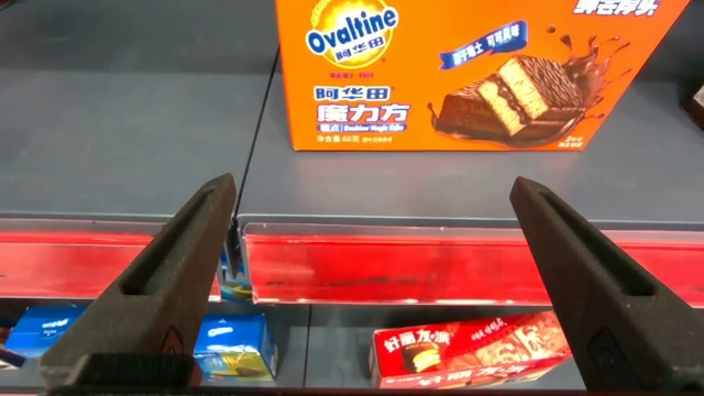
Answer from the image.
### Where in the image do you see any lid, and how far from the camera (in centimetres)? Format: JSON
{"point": null, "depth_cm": null}

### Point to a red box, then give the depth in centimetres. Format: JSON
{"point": [473, 347], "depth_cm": 45}

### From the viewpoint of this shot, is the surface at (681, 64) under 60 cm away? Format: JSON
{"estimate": true}

